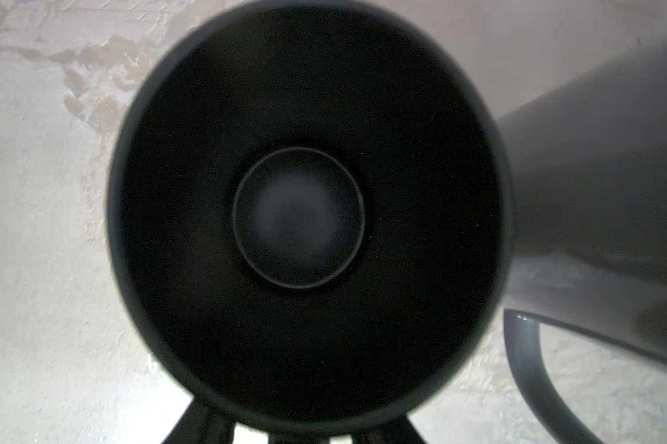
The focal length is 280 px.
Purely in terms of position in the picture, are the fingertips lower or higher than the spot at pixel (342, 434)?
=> Higher
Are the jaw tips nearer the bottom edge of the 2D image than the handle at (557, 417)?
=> No
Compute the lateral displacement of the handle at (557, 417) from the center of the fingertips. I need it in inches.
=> Right by 3.9 inches
